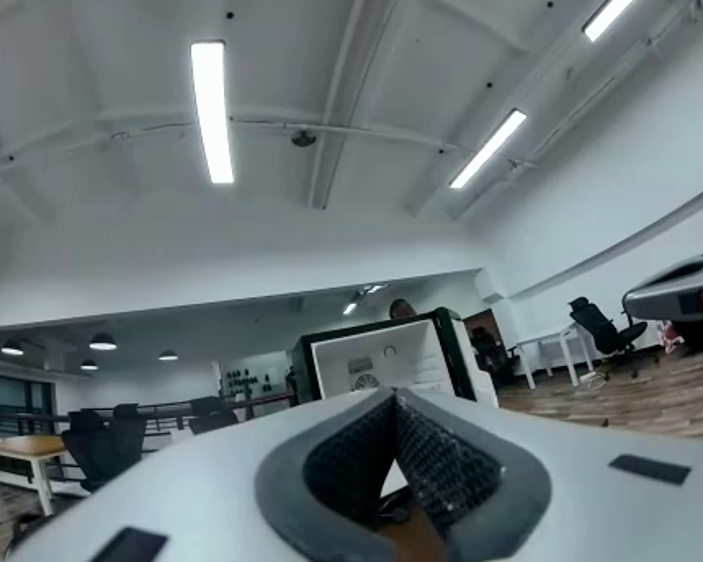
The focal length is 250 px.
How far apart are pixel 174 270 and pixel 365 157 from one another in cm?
264.8

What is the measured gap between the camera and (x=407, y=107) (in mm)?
2211

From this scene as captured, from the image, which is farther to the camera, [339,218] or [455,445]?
[339,218]

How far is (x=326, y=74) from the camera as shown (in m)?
1.832

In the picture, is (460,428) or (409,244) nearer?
(460,428)

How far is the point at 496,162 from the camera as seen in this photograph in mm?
2815

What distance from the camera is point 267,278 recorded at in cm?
295.1

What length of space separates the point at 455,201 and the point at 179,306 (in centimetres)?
420.7

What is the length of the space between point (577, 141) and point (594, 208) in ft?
3.120

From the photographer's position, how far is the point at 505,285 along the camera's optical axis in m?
3.610

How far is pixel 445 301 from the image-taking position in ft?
14.253

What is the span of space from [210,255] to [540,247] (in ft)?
14.665

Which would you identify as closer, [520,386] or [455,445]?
[455,445]

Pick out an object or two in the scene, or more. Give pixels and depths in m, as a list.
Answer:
- ceiling lamps (208, 107): 1.296 m

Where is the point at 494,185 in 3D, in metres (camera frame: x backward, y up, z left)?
(-3.144, 1.445, -2.110)

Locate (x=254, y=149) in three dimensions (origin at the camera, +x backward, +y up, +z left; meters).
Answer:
(-2.494, 1.439, 1.110)

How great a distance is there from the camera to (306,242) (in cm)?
322.9

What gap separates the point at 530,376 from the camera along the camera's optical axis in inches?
113.80
